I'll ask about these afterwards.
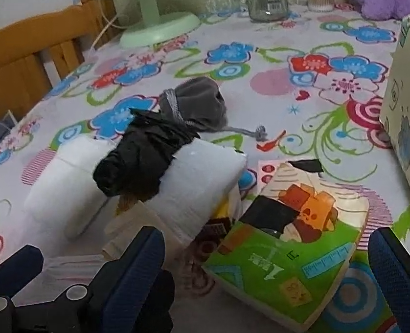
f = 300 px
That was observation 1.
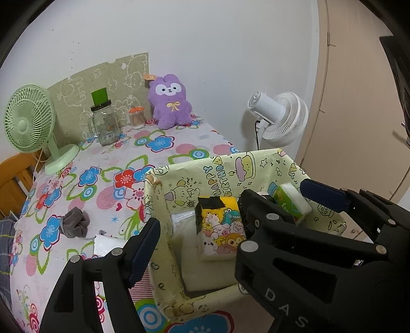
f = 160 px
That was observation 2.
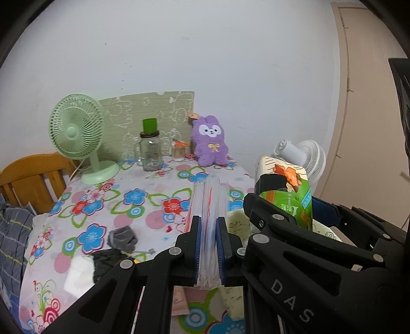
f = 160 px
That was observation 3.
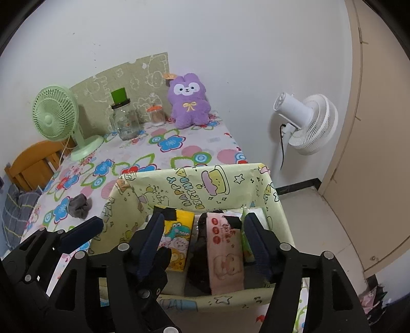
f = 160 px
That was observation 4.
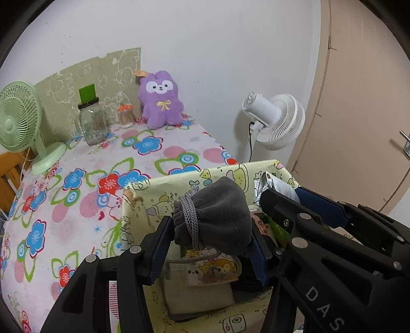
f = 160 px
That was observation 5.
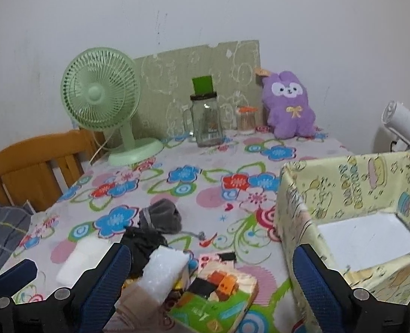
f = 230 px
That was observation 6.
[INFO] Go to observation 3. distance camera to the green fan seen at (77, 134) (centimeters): 33.7
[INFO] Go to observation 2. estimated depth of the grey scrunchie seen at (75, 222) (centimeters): 19.1
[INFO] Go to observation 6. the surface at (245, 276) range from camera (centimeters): 19.3
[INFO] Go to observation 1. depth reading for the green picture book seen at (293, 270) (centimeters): 12.4
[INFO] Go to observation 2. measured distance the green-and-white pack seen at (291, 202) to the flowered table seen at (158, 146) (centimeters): 36.2
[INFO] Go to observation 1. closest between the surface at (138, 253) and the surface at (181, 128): surface at (138, 253)
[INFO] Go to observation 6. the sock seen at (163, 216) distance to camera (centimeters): 30.6
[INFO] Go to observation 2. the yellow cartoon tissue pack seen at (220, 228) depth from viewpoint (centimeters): 16.1
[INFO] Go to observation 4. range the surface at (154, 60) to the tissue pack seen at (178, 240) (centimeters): 62.6
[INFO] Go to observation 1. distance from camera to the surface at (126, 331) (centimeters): 8.2
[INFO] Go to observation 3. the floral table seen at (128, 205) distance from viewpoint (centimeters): 39.4
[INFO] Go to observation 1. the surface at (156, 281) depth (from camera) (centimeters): 12.0
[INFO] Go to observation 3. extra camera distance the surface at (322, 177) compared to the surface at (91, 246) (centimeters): 80.1
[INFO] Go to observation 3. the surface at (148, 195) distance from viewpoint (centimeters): 43.7
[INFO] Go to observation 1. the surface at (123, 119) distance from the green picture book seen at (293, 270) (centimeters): 25.6
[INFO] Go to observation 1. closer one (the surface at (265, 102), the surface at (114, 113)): surface at (265, 102)
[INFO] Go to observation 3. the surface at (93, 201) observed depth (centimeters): 39.4
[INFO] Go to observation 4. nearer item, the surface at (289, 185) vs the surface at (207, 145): surface at (207, 145)
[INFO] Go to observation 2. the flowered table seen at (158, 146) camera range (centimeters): 42.0
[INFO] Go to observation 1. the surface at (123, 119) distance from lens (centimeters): 32.3
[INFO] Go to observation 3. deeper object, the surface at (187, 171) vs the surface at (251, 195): surface at (187, 171)
